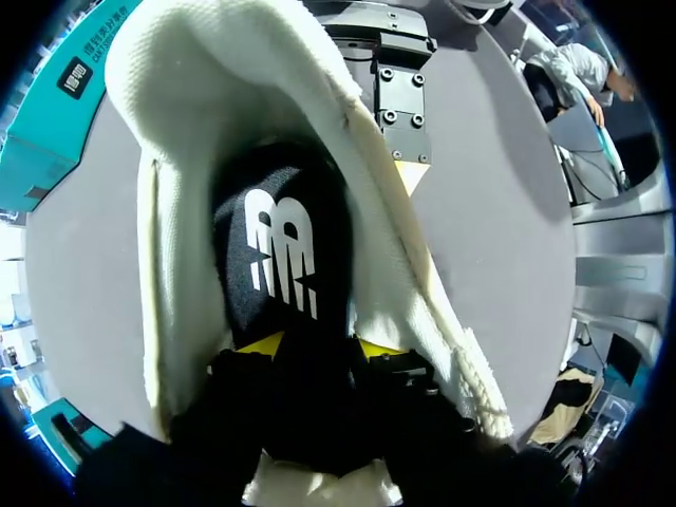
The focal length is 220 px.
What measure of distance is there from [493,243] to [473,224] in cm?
2.6

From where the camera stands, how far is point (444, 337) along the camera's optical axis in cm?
7.0

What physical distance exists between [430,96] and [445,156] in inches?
2.39

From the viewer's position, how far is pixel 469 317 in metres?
0.140

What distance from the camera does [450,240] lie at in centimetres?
14.0

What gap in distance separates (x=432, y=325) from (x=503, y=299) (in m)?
0.129

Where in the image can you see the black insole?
(280,243)

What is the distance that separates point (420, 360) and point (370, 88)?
0.183m

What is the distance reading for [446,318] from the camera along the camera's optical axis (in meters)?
0.070

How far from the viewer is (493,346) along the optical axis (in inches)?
5.57

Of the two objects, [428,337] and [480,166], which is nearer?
[428,337]

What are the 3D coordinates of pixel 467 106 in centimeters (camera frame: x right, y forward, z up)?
(12.6, 14.4, 13.5)

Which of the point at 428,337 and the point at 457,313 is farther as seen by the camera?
the point at 457,313

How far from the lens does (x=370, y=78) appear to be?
0.455 feet

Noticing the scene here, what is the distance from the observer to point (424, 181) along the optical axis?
13.9 centimetres

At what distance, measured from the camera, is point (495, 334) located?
0.142 m

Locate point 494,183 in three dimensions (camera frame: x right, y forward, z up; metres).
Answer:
(0.138, 0.143, 0.058)
